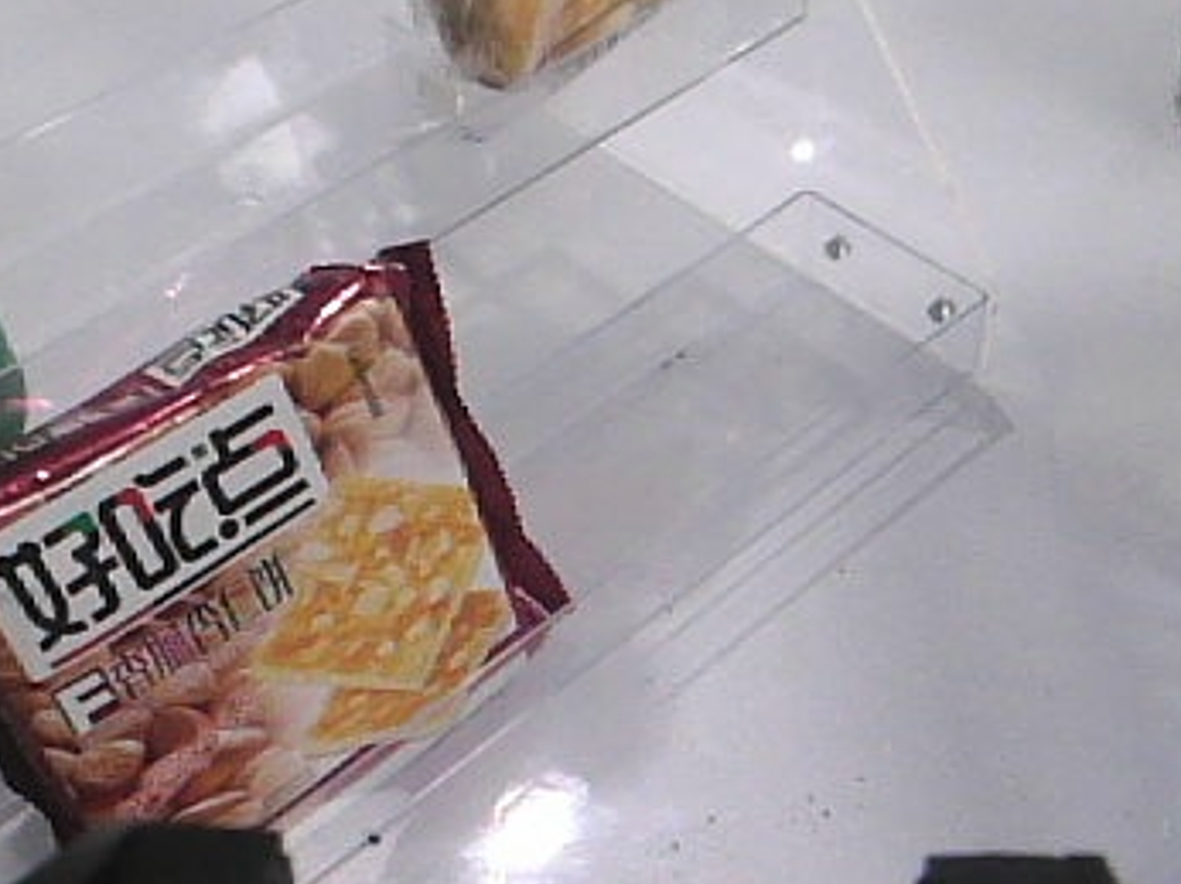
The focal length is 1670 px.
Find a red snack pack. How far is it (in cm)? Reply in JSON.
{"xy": [244, 575], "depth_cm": 38.4}
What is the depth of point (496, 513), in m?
0.44
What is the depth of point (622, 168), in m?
0.62
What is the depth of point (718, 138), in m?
0.63
